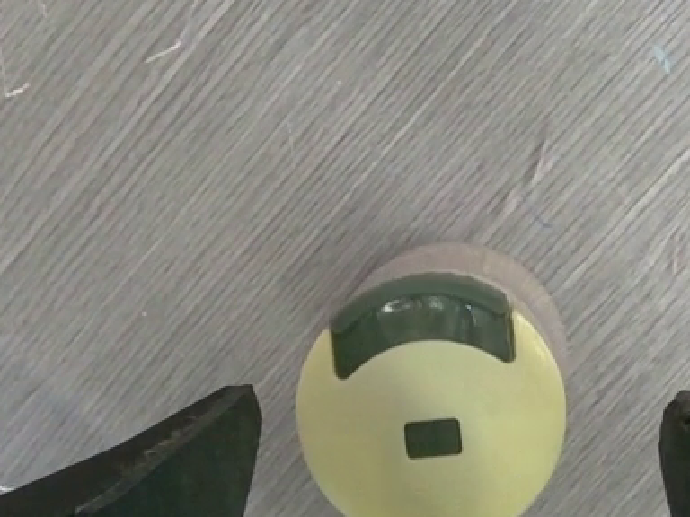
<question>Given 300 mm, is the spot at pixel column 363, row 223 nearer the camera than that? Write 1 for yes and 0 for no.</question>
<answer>1</answer>
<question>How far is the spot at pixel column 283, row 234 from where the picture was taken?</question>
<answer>245 mm</answer>
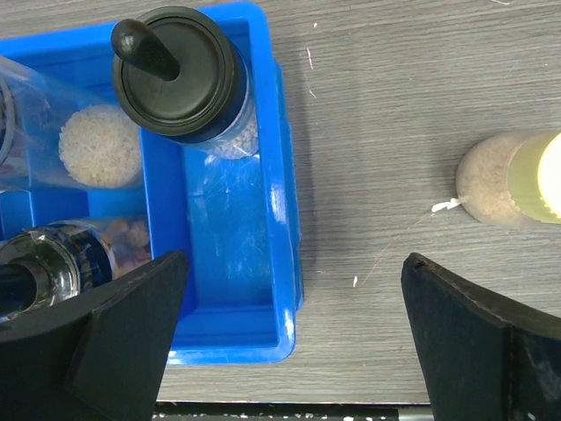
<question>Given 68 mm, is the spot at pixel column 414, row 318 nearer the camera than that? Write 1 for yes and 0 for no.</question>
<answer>0</answer>
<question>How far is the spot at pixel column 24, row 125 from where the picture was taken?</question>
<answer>168 mm</answer>
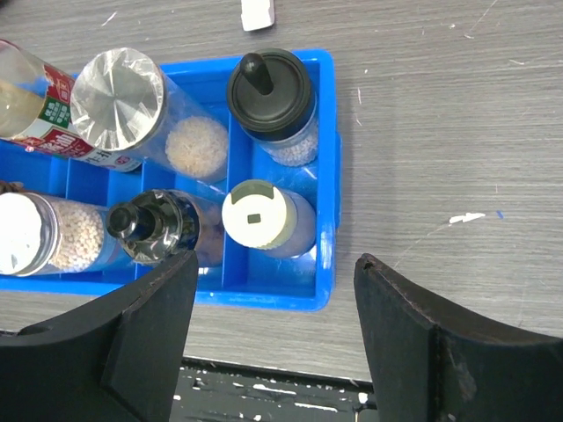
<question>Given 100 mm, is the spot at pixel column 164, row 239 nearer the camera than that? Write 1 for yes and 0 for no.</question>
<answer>0</answer>
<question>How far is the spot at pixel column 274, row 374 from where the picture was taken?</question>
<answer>364 mm</answer>
